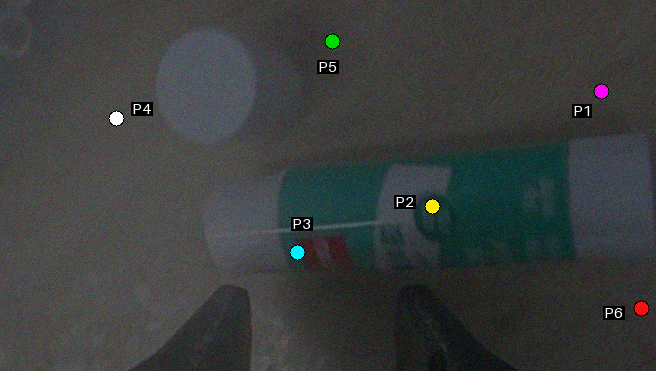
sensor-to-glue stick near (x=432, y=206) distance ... 131 mm.
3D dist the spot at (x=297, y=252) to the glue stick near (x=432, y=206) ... 25 mm.
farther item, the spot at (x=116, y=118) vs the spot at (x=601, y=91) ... The spot at (x=116, y=118).
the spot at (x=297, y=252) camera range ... 142 mm.
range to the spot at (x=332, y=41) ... 157 mm.
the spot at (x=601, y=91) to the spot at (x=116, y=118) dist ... 96 mm.
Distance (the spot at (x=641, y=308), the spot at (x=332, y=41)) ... 73 mm.
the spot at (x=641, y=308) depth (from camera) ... 140 mm.
